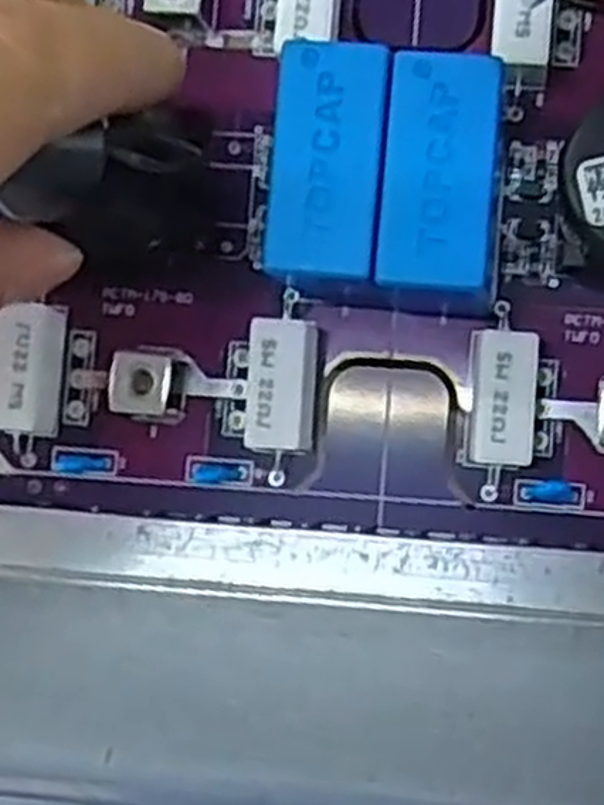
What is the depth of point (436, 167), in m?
0.162
